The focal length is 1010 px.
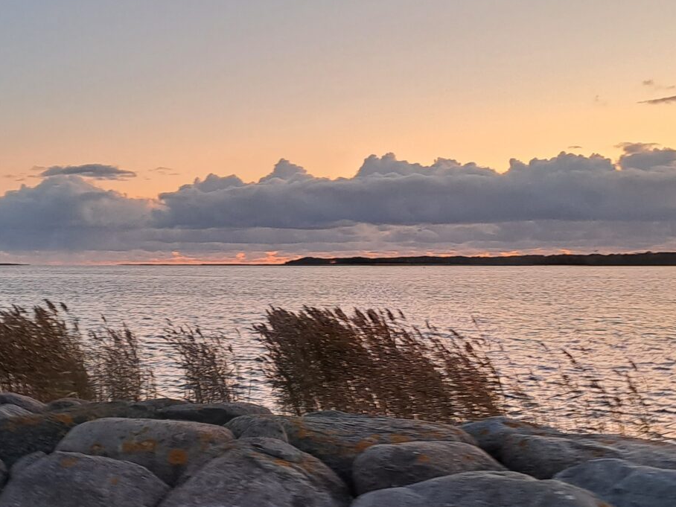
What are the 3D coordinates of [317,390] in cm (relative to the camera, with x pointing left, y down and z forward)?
(21, 135, 991)

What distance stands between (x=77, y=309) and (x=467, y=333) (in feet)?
62.8

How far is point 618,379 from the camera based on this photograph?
57.2ft

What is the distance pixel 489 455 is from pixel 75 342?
6.43m

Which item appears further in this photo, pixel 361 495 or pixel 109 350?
pixel 109 350

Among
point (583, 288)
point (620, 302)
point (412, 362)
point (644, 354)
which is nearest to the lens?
point (412, 362)

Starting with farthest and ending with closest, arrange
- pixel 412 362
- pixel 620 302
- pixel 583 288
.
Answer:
1. pixel 583 288
2. pixel 620 302
3. pixel 412 362

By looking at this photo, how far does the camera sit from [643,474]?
4800 mm

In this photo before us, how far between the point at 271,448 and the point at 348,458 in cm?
48

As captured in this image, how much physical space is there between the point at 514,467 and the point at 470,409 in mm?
4068

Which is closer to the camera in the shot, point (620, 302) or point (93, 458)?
point (93, 458)

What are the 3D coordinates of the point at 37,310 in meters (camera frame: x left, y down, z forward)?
(3.35, 0.64, 10.94)

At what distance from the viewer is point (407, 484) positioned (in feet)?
16.4

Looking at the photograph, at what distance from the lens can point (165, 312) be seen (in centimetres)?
3723

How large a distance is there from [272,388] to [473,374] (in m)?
2.52

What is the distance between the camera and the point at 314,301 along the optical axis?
4752 centimetres

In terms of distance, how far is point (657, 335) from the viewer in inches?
1085

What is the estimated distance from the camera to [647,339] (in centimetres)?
2644

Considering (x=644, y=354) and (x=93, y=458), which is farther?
(x=644, y=354)

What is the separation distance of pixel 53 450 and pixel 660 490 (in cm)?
323

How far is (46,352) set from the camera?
10390 millimetres

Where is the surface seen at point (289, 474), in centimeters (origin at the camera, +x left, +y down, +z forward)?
(23, 108, 485)

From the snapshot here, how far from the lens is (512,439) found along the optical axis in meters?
5.83
